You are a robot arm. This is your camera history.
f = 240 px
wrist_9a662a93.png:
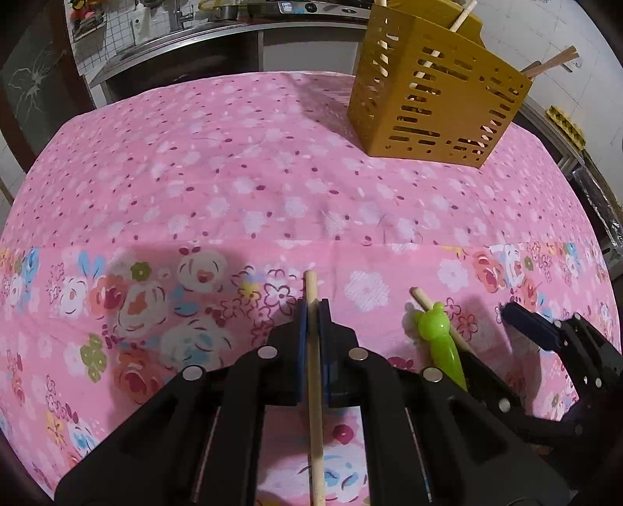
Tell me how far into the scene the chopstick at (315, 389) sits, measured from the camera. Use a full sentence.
Measured from the camera, the chopstick at (315, 389) is 0.106 m away.
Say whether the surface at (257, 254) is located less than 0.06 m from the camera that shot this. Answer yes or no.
no
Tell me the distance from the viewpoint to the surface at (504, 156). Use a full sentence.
The range from the camera to the surface at (504, 156) is 0.245 m.
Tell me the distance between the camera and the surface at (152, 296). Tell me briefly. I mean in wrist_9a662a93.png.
The depth of the surface at (152, 296) is 0.118 m.
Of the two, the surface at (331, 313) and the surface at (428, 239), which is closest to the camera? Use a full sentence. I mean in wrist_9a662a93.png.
Of the two, the surface at (331, 313) and the surface at (428, 239), the one nearest the camera is the surface at (331, 313).
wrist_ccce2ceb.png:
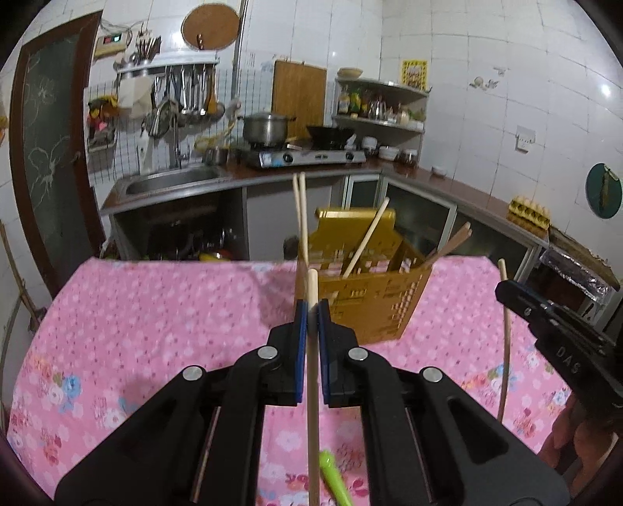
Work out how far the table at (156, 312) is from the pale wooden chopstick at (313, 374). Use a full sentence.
The table at (156, 312) and the pale wooden chopstick at (313, 374) are 0.320 m apart.
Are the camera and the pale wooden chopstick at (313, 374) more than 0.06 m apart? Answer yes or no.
yes
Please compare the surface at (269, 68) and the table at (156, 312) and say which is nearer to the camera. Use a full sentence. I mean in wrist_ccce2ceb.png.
Between the surface at (269, 68) and the table at (156, 312), the one closer to the camera is the table at (156, 312).
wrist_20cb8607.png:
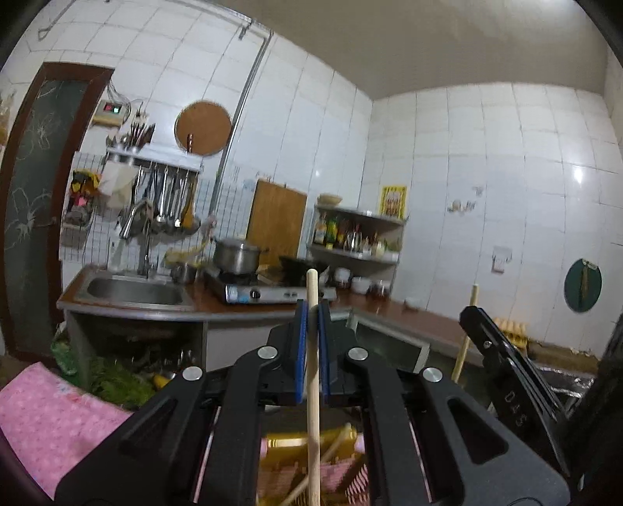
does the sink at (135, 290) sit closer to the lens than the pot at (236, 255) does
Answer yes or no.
yes
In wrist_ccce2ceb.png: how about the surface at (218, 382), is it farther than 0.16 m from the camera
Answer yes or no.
no
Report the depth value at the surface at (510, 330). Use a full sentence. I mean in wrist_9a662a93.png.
The distance between the lens and the surface at (510, 330) is 0.128 m.
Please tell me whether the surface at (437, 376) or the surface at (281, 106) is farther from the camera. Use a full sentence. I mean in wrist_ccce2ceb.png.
Comparing the surface at (437, 376) with the surface at (281, 106), the object at greater depth is the surface at (281, 106).
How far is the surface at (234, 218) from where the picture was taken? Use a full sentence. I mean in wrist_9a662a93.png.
From the lens, the surface at (234, 218) is about 0.150 m away.
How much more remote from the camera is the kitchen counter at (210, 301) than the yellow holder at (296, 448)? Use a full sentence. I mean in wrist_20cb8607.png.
Compared with the yellow holder at (296, 448), the kitchen counter at (210, 301) is farther from the lens by 0.801 m.
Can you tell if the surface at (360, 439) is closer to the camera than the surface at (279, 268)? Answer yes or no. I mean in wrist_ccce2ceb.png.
yes
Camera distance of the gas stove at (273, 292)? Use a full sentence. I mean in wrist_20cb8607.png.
From where the picture was taken, the gas stove at (273, 292) is about 1.144 m away.
